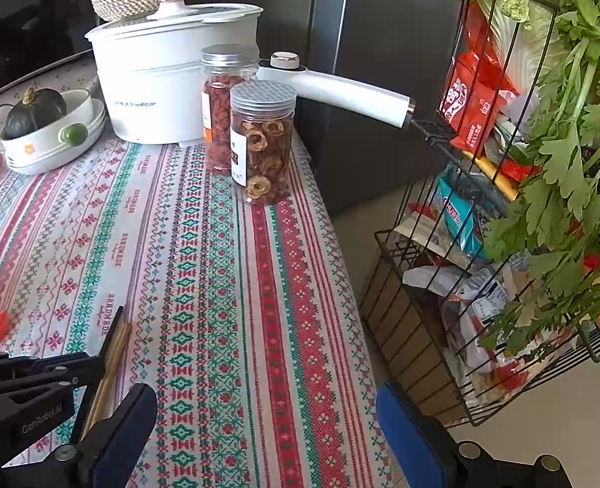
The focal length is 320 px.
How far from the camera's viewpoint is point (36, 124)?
0.974ft

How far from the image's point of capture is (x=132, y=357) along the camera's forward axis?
0.200 meters

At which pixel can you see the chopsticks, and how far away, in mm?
[115, 351], 199 mm

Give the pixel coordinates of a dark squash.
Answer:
(34, 113)

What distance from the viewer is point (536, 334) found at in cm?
17.1

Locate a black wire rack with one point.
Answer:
[472,248]

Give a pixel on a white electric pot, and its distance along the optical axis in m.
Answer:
[163, 88], 0.314 m

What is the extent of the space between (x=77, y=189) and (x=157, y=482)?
34.0 centimetres

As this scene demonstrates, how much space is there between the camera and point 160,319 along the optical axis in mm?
225

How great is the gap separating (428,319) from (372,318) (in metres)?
0.153

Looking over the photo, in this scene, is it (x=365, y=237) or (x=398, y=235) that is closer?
(x=398, y=235)

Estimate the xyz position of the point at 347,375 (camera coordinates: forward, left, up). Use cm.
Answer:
(21.1, -3.5, -9.2)

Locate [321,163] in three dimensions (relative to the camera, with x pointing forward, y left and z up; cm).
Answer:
(61.9, -4.4, 16.1)

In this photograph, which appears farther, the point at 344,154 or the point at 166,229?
the point at 344,154

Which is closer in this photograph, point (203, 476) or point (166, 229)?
point (203, 476)

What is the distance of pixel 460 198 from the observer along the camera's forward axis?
300mm

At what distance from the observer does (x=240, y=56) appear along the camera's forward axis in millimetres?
265

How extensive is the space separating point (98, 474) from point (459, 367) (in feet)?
1.259

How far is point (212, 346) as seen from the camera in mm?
216

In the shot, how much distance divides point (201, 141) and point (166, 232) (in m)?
0.169

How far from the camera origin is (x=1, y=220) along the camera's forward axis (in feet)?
0.901
